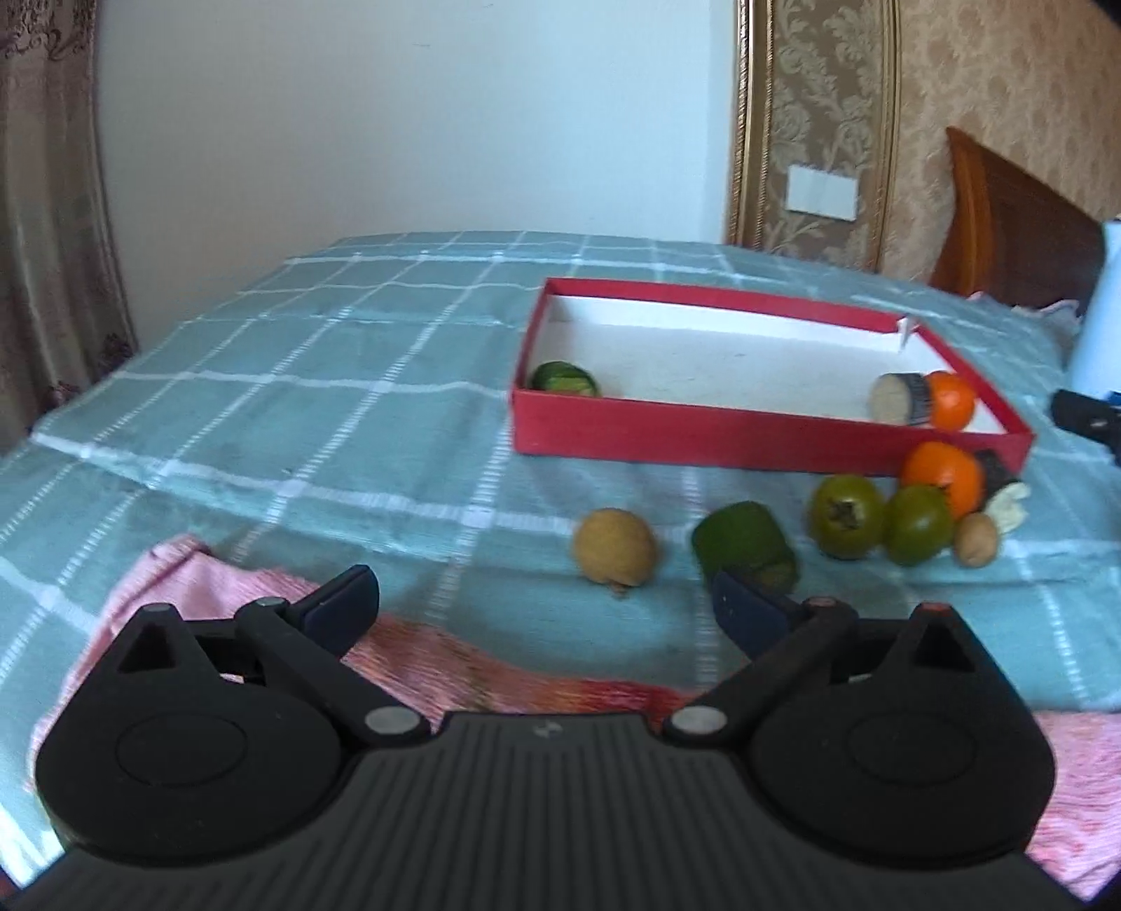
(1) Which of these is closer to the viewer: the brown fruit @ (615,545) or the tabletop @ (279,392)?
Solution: the brown fruit
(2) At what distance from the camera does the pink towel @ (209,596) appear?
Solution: 14.5 centimeters
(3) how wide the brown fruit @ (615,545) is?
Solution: 3.1 centimeters
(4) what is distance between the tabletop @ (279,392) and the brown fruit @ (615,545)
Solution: 23.9 centimeters
